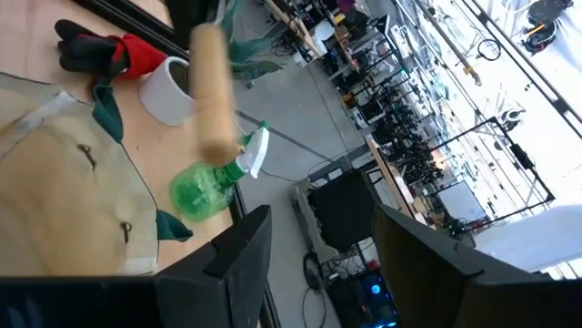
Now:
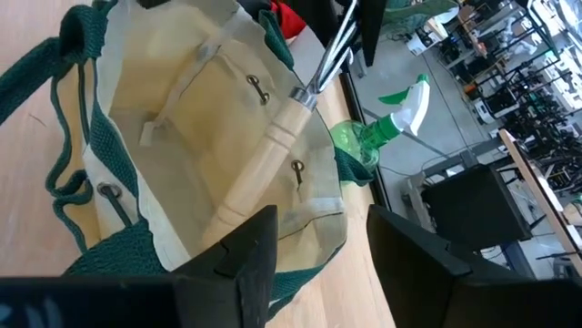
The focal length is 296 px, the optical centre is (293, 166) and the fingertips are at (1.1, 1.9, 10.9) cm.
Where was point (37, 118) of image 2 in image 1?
out of view
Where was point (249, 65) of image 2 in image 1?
[78, 134]
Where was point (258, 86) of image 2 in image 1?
[89, 153]
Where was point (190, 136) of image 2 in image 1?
[17, 196]
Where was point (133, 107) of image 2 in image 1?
out of view
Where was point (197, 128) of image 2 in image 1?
[25, 190]
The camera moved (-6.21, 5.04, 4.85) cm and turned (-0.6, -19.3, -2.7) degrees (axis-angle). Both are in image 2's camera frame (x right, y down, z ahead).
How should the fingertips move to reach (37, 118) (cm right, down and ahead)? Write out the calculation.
Match in image 1: out of view, so can't triangulate
Depth ~ 22.0 cm
Right of the camera ~ -19.2 cm
Down from the camera ~ -3.6 cm
From the fingertips = (right, down, depth) - fingertips = (-19.2, -3.6, 22.0) - (1.1, 1.9, 10.9) = (-20.3, -5.5, 11.1) cm
Is that point where the fingertips would close? no
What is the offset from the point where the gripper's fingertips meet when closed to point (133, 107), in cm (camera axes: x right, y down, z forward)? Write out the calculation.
Match in image 1: out of view, so can't triangulate
Depth ~ 26.1 cm
Right of the camera = (x - centre x) * depth / focal length = (133 - 293) * 26.1 / 296 = -14.1 cm
Down from the camera = (y - centre y) * depth / focal length = (107 - 166) * 26.1 / 296 = -5.2 cm
From the fingertips = (right, down, depth) - fingertips = (-14.1, -5.2, 26.1) - (1.1, 1.9, 10.9) = (-15.2, -7.1, 15.2) cm
Is that point where the fingertips would close? no
